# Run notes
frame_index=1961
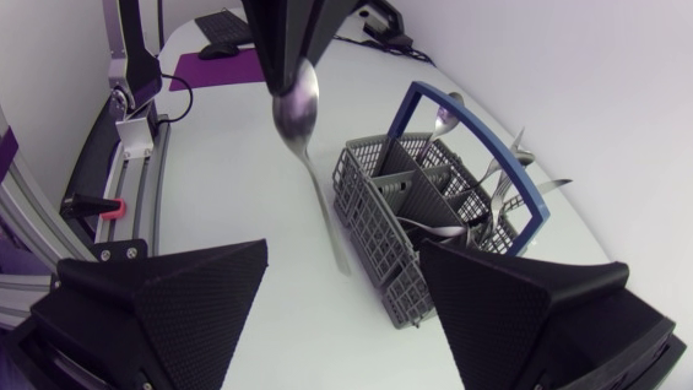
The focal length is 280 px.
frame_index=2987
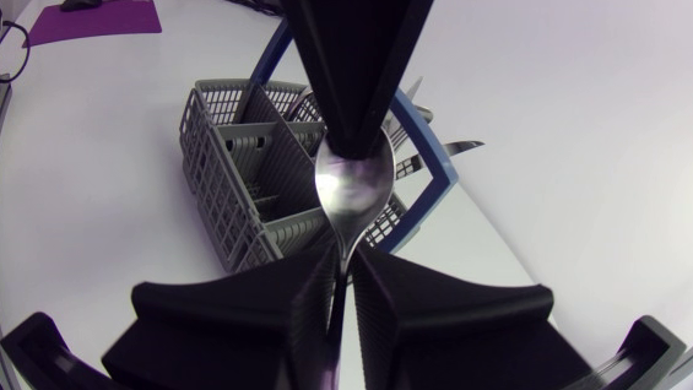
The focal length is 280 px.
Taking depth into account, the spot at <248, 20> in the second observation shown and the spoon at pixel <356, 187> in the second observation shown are 833 millimeters apart.
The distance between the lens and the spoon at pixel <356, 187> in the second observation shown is 101 millimeters.
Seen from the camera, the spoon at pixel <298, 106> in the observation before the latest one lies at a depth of 103 millimeters.
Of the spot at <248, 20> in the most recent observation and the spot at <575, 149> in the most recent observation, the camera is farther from the spot at <248, 20> in the most recent observation.
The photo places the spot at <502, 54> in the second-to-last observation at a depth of 689 millimeters.
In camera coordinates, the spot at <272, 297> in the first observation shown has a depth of 309 millimeters.
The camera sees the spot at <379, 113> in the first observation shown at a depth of 628 millimeters.
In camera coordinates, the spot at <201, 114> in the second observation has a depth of 209 millimeters.
